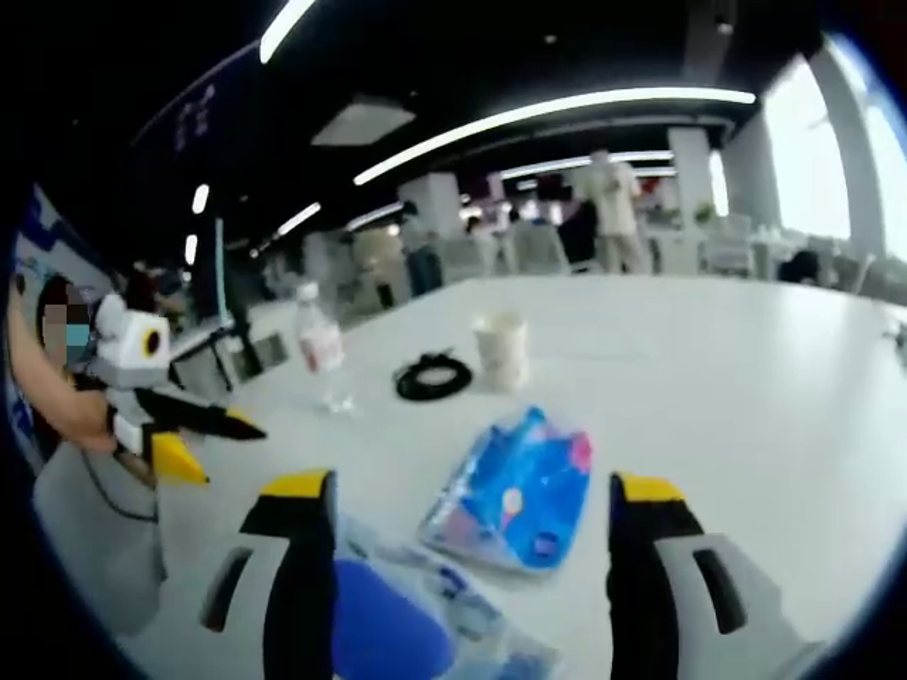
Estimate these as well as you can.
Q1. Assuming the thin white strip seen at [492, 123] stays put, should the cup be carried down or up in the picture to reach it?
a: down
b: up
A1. b

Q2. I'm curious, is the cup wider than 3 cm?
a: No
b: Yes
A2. b

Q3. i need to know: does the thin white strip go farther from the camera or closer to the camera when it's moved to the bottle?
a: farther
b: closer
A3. b

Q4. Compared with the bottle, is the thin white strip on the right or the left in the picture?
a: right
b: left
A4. a

